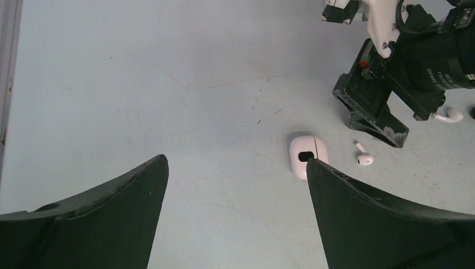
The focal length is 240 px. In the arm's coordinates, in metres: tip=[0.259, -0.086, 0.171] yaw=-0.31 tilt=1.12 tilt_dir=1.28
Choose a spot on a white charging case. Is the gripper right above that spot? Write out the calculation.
White charging case: at (307, 145)
Going straight down, the gripper lands at: (241, 178)
Gap right in the picture: about 0.082 m
Gap up in the picture: about 0.038 m
Picture right, in the arm's axes = (cos(yaw), sin(yaw)) = (cos(-0.31), sin(-0.31)) = (0.952, -0.305)
Picture up, in the arm's axes = (-sin(yaw), cos(yaw)) = (0.305, 0.952)
Move = gap right * picture right + gap up * picture up = 0.082 * (0.952, -0.305) + 0.038 * (0.305, 0.952) = (0.090, 0.011) m
Target = tip + move = (0.259, -0.086) + (0.090, 0.011) = (0.349, -0.075) m
Distance to move = sqrt(0.090^2 + 0.011^2) = 0.091 m
Lined up (within 0.02 m)? 0.091 >= 0.02, so no
